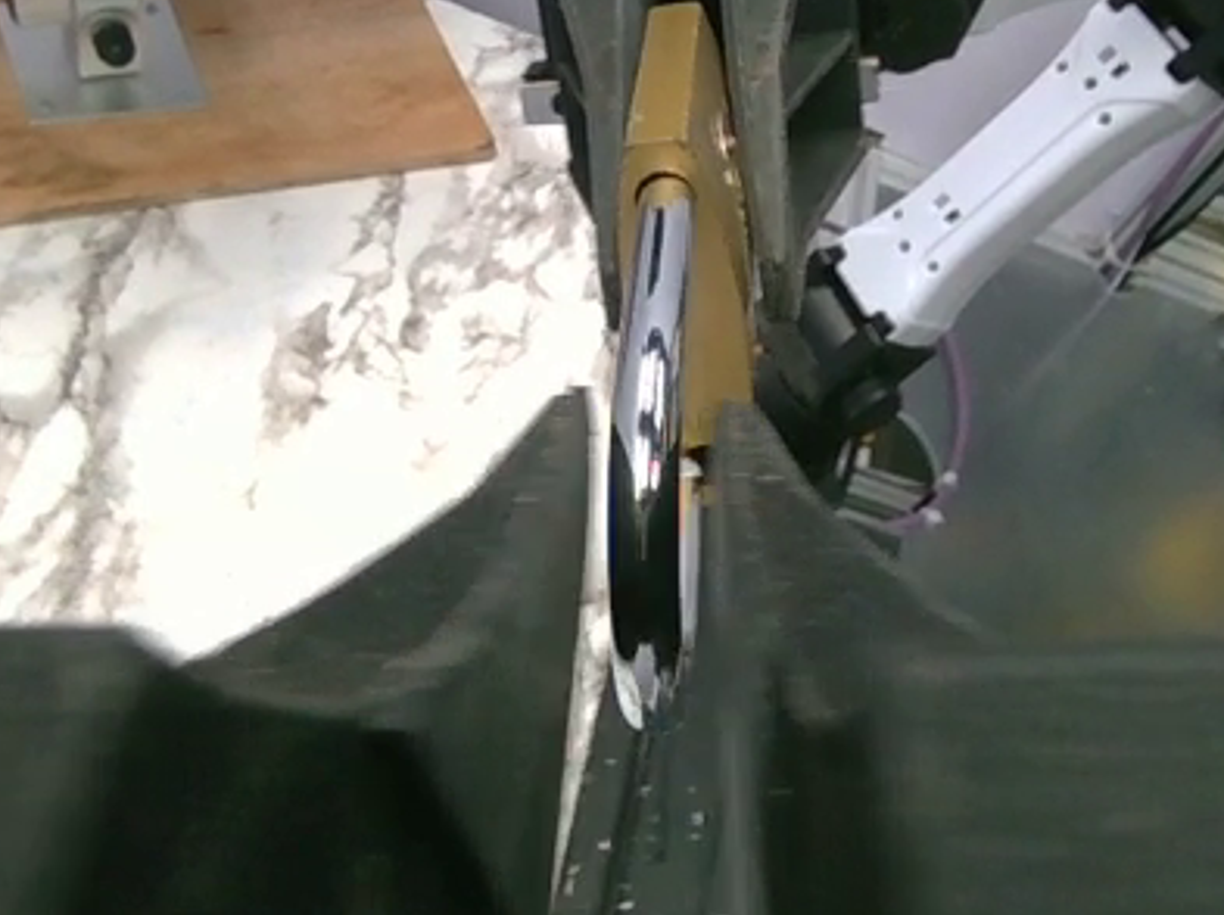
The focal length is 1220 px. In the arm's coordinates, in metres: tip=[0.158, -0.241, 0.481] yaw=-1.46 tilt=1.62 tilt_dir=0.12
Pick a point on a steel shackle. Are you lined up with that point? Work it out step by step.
Steel shackle: at (652, 353)
Where the gripper would land, going straight down: (653, 429)
Offset right in the picture ≈ -0.004 m
Offset up in the picture ≈ 0.004 m
Picture right, in the arm's axes = (cos(yaw), sin(yaw)) = (cos(-1.46), sin(-1.46)) = (0.111, -0.994)
Picture up, in the arm's axes = (-sin(yaw), cos(yaw)) = (0.994, 0.111)
Move = offset right * picture right + offset up * picture up = -0.004 * (0.111, -0.994) + 0.004 * (0.994, 0.111) = (0.004, 0.004) m
New position = tip + move = (0.158, -0.241) + (0.004, 0.004) = (0.162, -0.237) m
Length of the move = sqrt(0.004^2 + 0.004^2) = 0.006 m
Lined up (within 0.02 m)? 0.006 < 0.02, so yes
